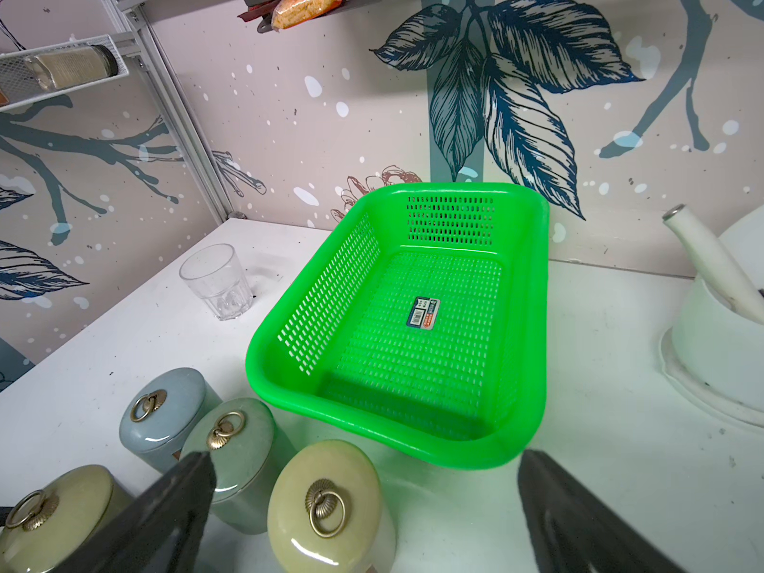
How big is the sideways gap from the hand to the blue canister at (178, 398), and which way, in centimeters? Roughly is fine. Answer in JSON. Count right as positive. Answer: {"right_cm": -17}
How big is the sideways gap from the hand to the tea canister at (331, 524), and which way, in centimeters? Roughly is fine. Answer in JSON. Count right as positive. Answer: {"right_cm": -2}
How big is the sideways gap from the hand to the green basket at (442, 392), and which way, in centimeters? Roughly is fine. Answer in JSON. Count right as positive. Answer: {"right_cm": 8}
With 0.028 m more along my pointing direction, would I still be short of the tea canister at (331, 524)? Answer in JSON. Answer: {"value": true}
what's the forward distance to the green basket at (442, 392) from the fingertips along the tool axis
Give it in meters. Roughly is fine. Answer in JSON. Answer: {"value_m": 0.20}
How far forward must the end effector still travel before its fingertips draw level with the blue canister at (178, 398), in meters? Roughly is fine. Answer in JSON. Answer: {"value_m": 0.16}
